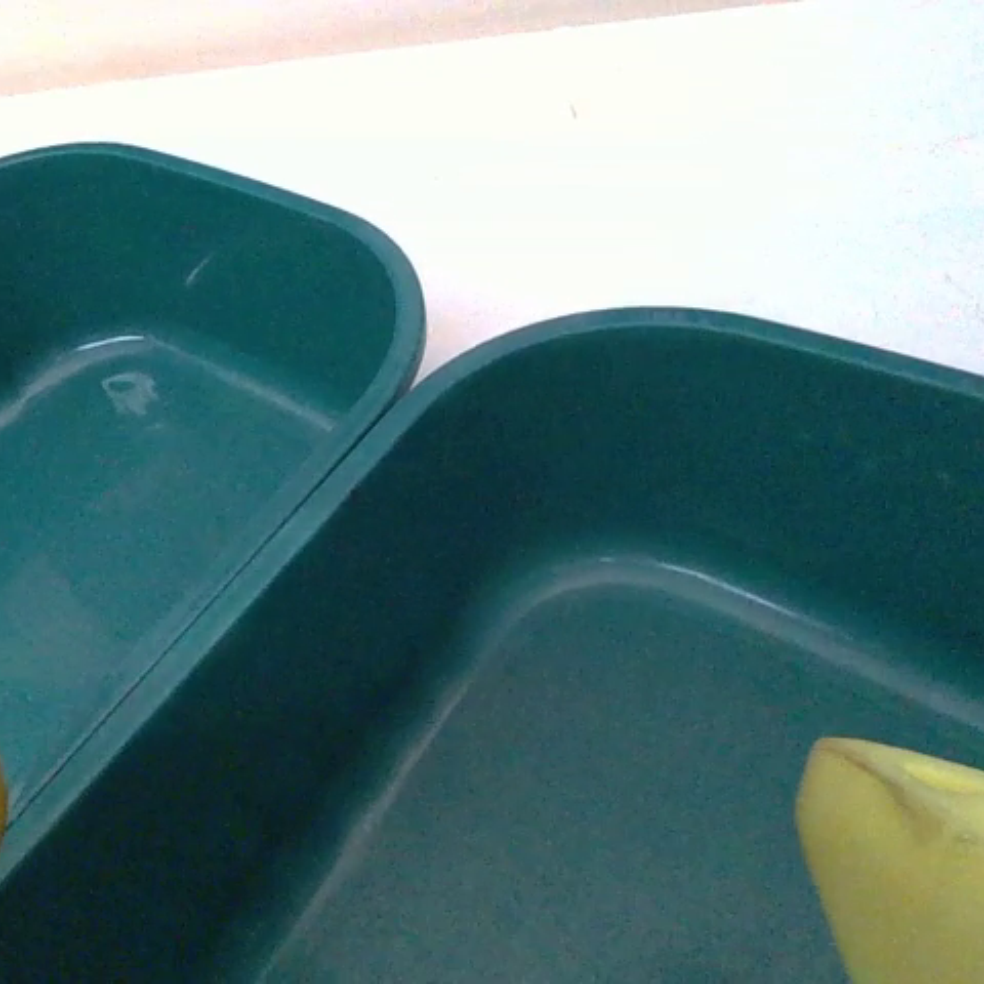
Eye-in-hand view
How big is the sideways gap from the hand to the dark teal plastic tray at 490,726, and which way in cm? Digits only. Count right as positive.
+1.9
Still short of the dark teal plastic tray at 490,726 after the jaws advance 3.2 centimetres straight ahead? Write 1 for yes and 0 for no.
1
